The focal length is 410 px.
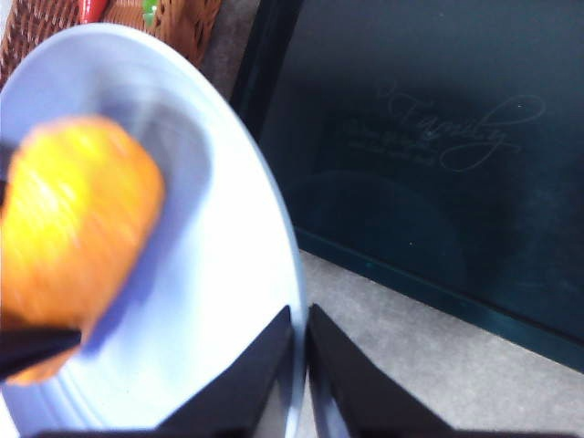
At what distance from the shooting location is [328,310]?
0.754 ft

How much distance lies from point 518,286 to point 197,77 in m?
0.158

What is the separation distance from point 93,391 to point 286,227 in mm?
120

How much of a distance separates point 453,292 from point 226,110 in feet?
0.466

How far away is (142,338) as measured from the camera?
15.6 centimetres

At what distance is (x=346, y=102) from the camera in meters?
0.236

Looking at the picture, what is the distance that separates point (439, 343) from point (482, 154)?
9.3 cm

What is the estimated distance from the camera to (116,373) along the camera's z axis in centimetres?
16.1

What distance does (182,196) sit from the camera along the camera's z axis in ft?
0.477

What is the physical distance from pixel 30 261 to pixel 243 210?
0.066 metres

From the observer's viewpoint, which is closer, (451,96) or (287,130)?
(451,96)

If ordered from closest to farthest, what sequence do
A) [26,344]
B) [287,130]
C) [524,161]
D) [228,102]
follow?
[26,344], [524,161], [287,130], [228,102]

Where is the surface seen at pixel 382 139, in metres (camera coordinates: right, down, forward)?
(0.045, -0.042, 0.222)

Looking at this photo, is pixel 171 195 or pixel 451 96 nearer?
pixel 171 195

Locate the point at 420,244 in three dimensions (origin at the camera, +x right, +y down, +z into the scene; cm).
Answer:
(6.0, 1.3, 20.6)

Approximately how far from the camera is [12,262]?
12.6cm

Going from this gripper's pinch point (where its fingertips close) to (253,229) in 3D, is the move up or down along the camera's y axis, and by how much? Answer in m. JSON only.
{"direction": "up", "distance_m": 0.026}

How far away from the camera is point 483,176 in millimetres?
195

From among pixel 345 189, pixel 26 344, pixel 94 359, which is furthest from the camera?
pixel 345 189

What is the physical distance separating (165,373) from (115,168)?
2.96 inches

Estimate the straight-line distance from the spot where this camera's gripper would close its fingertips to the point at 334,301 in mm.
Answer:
108

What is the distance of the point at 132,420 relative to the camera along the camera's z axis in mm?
156

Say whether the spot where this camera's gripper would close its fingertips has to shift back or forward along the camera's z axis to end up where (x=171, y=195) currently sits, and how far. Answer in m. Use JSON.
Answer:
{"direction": "forward", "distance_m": 0.025}

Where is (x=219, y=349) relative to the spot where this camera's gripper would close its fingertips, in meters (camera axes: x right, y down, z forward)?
(-0.028, 0.015, 0.016)

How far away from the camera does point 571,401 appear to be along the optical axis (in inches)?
6.67

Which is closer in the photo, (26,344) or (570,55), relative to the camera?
(26,344)

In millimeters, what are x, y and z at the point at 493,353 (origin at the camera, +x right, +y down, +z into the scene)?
(87, 61, 186)
